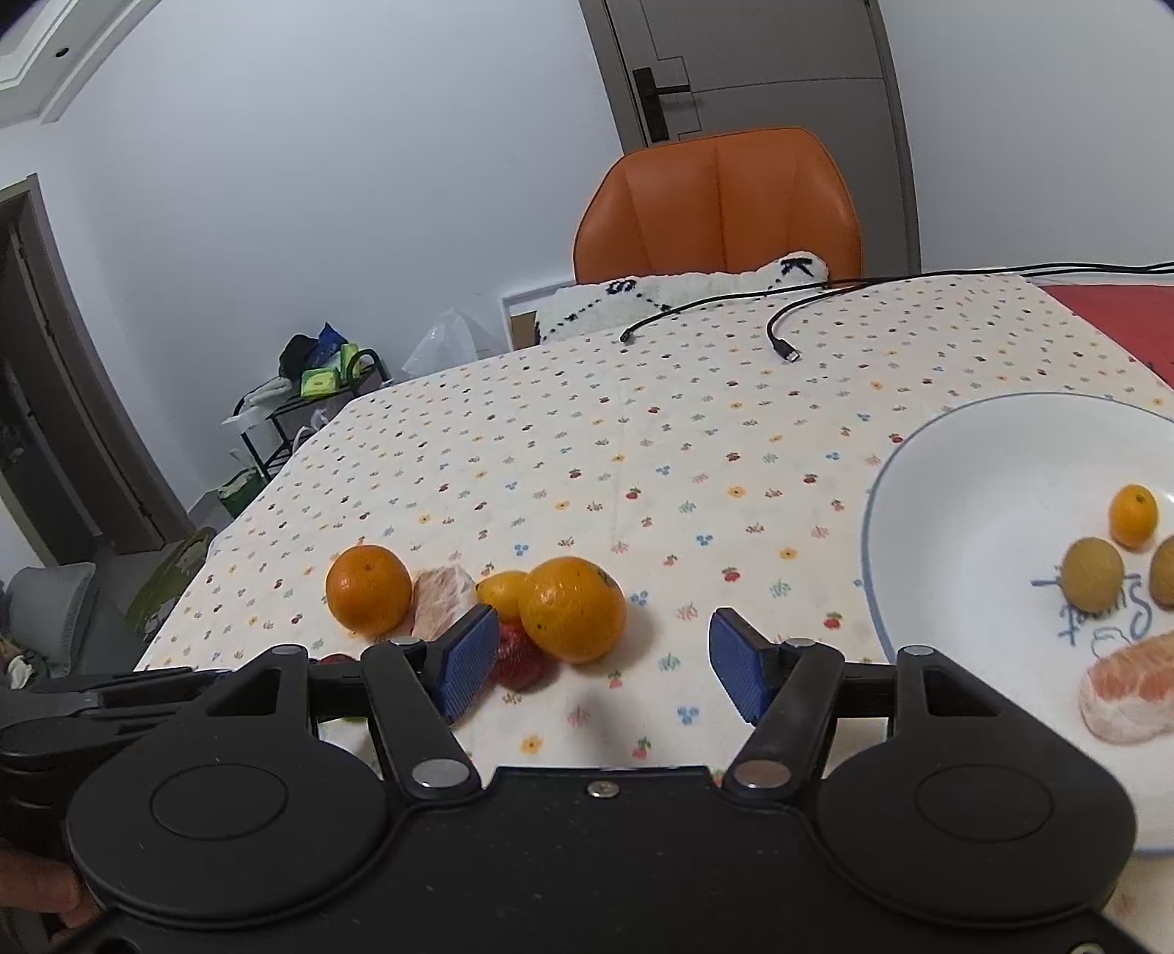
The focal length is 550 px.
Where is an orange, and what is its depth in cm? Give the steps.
Pixel: (572, 607)
Opposite edges: (523, 585), (621, 634)
Size in the image = √((621 − 523)² + (634 − 585)²) = 110 px
Physical size ≈ 3.9 cm
Depth = focal length × physical size ÷ size in the image = 550 × 3.9 ÷ 110 = 19.5 cm
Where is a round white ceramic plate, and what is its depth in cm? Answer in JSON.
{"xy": [976, 511], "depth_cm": 18.3}
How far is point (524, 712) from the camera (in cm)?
18.5
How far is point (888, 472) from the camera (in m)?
0.18
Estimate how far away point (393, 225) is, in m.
1.55
